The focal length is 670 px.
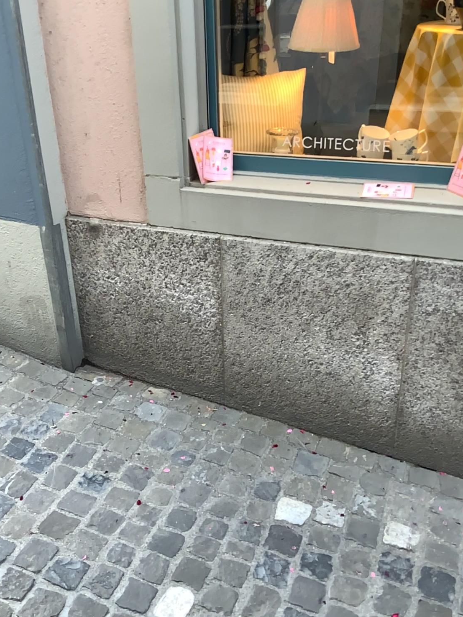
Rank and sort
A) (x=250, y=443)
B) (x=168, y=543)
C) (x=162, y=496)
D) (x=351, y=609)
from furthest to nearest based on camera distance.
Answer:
(x=250, y=443)
(x=162, y=496)
(x=168, y=543)
(x=351, y=609)

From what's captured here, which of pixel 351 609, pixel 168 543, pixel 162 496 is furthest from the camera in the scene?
pixel 162 496

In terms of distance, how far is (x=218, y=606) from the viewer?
173 cm

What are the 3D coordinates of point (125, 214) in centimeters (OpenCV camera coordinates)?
(-37, -33, 232)

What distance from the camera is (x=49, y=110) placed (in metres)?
2.22

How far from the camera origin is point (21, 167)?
2.29 m

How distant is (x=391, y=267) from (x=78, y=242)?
1.13 meters

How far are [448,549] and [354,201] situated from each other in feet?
3.45

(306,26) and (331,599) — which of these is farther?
(306,26)

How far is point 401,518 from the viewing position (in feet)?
6.68

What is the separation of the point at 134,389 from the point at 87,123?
3.24 ft

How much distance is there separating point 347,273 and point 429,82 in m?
0.71

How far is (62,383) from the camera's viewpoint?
8.31 ft

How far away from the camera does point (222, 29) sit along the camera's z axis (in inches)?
89.6

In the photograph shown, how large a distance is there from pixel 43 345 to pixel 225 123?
44.1 inches

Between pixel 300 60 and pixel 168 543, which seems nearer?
pixel 168 543

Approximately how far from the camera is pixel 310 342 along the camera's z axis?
223 cm

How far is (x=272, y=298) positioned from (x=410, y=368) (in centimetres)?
49

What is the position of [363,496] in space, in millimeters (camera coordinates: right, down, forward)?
(417, 595, 2112)

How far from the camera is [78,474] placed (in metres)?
2.12

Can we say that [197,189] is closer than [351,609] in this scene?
No

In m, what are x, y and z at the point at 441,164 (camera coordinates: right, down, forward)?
(0.64, -0.44, 2.05)

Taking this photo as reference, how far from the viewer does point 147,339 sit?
249cm
